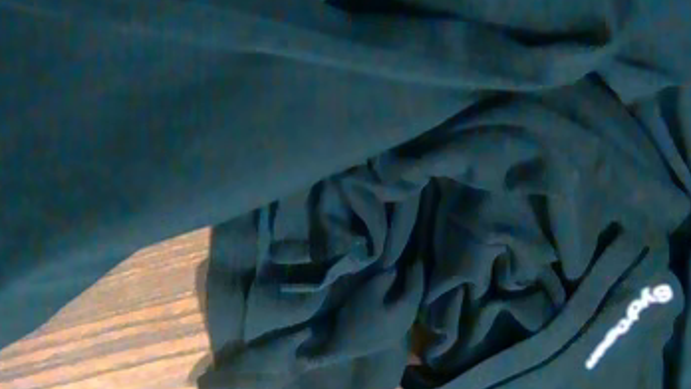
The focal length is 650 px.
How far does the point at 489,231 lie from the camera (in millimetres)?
272

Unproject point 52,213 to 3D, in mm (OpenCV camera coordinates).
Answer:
(-134, 9, 295)

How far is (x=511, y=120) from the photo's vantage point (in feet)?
0.940

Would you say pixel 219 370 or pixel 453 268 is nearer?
pixel 453 268

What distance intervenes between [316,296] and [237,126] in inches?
3.40

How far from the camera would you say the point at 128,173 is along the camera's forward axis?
0.294 metres

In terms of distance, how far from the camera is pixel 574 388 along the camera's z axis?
28.0 cm

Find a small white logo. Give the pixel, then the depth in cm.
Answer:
(632, 316), 28.0 cm

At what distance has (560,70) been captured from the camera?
11.11 inches

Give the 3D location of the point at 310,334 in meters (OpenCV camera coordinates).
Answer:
(-0.016, 0.066, 0.299)

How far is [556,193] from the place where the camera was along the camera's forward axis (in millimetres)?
275

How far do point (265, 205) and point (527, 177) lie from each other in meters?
0.116

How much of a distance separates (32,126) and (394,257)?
17.7 centimetres

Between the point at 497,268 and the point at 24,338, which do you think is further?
the point at 24,338

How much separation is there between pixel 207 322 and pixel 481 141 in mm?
160

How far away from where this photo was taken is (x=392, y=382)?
293mm

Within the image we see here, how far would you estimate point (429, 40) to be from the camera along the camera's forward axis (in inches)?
11.33
